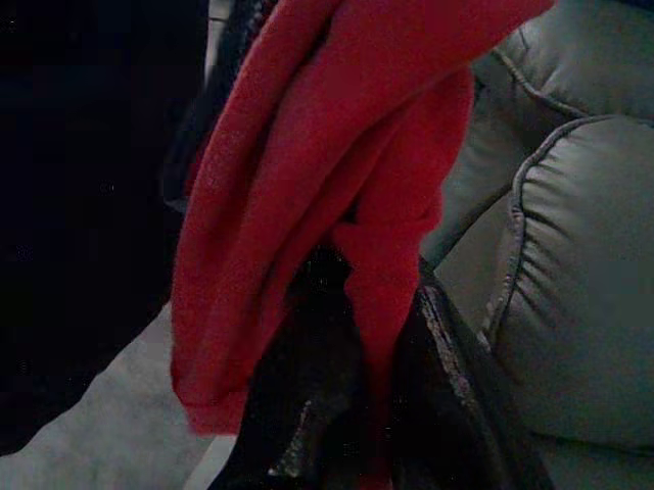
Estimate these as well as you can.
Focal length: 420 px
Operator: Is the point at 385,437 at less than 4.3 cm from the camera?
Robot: no
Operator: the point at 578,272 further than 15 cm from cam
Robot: yes
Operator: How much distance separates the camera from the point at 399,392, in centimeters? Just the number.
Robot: 6.2
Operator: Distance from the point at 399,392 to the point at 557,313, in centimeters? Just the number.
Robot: 18.6
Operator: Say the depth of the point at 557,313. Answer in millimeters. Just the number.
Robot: 212
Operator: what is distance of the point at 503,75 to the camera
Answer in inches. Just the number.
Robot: 13.5
